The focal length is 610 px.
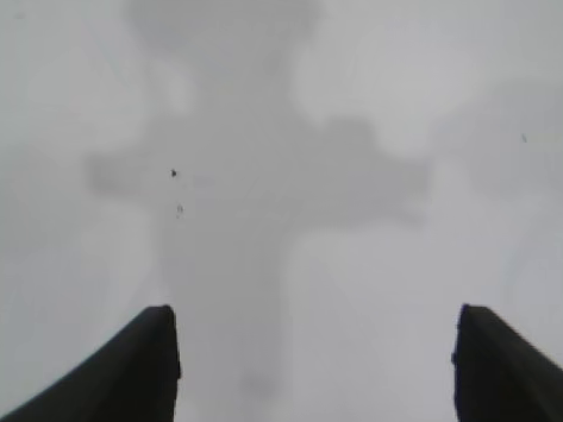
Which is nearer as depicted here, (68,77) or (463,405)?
(463,405)

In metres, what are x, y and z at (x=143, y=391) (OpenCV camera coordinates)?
(-0.023, 0.030, 0.103)

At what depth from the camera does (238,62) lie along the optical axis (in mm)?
299

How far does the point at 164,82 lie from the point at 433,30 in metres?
0.13

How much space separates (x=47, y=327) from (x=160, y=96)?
14.4cm

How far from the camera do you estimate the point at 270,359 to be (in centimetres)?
33.9

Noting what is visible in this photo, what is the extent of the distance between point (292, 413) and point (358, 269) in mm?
94

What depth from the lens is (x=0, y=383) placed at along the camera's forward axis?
35.9 centimetres

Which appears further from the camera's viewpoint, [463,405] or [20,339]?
[20,339]

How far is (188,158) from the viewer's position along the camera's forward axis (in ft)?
1.03

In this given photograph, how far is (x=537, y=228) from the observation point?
0.30 metres

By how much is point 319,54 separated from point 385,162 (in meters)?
0.06

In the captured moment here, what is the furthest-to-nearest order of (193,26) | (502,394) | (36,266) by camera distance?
(36,266)
(193,26)
(502,394)

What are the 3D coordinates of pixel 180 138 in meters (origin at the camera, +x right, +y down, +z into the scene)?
(-0.050, -0.036, 0.312)

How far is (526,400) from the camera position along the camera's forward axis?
87 millimetres

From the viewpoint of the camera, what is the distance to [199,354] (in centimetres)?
34.3

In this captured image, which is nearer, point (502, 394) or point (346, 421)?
point (502, 394)

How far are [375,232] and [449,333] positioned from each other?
6.9 centimetres

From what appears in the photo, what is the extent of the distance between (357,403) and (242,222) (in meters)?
0.12

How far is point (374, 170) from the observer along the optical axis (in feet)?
1.00

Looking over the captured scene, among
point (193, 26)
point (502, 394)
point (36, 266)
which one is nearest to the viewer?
point (502, 394)

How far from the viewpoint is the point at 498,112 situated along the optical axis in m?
0.29

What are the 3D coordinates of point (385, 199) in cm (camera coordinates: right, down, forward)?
(5.2, -0.6, 30.9)
